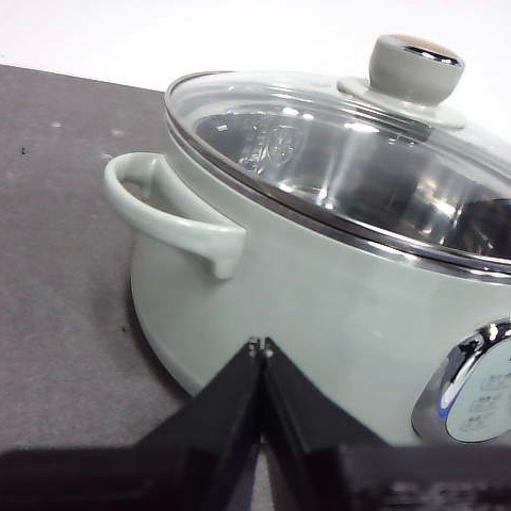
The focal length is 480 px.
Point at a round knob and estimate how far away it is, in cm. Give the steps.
Position in the image: (414, 69)
Edges: (371, 55), (456, 84)
Size in pixels = √((456 - 371)² + (84 - 55)²) = 90 px
True size ≈ 4.4 cm
Depth = focal length · true size / size in pixels = 480 · 4.4 / 90 = 23.5 cm
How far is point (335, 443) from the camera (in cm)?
7.9
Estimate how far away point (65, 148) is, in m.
0.488
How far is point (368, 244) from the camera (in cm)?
17.1
